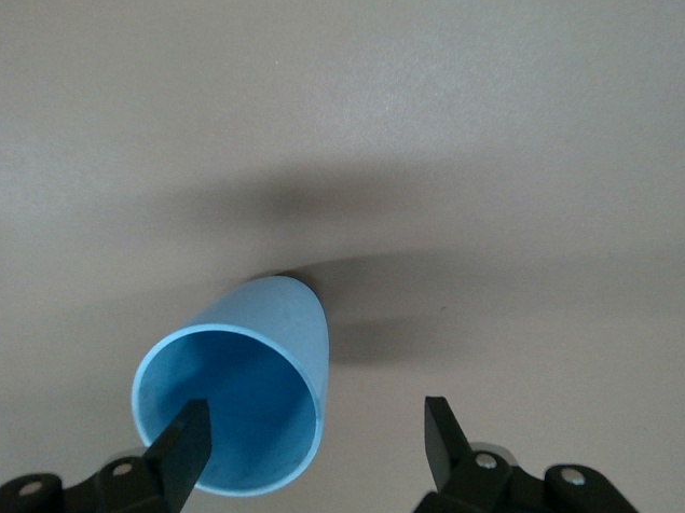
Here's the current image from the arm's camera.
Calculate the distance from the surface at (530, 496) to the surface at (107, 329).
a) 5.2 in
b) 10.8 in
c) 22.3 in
b

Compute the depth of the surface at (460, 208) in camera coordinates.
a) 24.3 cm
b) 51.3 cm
a

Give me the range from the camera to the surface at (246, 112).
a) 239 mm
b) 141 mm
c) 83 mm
a

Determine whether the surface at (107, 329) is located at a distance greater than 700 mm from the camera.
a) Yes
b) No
b

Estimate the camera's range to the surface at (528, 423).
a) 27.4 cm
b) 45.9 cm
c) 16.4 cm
a

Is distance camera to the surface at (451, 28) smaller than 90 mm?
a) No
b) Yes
a

